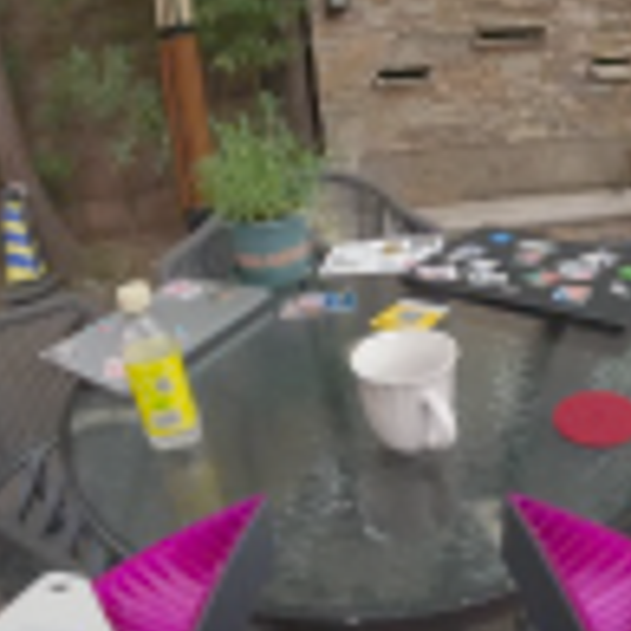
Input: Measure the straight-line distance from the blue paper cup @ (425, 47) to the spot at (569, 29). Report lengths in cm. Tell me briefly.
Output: I don't see any blue paper cup in this image.
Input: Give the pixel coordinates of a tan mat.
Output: This image doesn't seem to have a tan mat in it.
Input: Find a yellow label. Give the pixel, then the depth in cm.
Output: (152, 380), 54.2 cm
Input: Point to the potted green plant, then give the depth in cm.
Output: (263, 191), 89.3 cm
